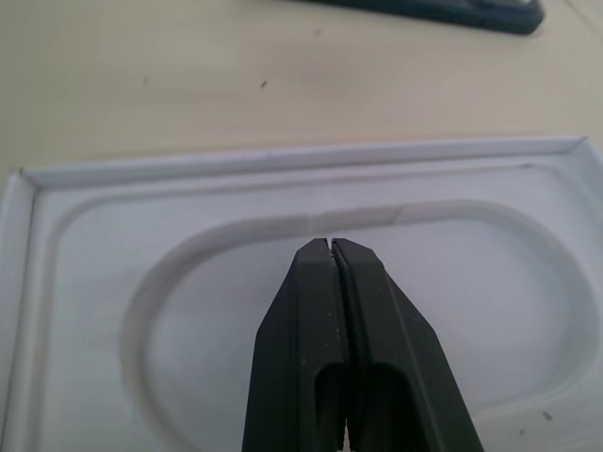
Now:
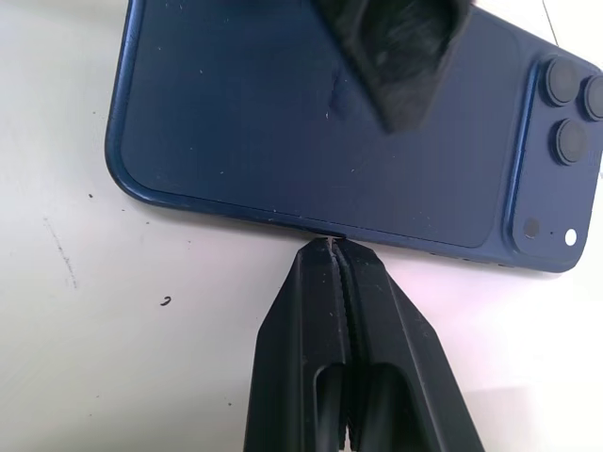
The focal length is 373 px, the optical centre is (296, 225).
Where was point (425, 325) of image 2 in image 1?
on the gripper
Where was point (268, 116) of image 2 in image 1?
out of view
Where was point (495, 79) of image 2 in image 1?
out of view
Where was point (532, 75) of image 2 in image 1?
out of view
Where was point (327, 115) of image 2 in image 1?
out of view
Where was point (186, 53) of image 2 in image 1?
out of view
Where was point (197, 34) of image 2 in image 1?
out of view
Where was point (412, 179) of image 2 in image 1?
out of view
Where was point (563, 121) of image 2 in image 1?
out of view
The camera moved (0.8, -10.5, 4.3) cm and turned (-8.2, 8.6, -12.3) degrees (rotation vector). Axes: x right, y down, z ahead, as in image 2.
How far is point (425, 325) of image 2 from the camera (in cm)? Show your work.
Match in image 1: it moves with the camera, so can't triangulate
Depth by eye ~ 6.6 cm
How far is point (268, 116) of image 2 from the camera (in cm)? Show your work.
Match in image 1: out of view, so can't triangulate
Depth by eye ~ 9.2 cm
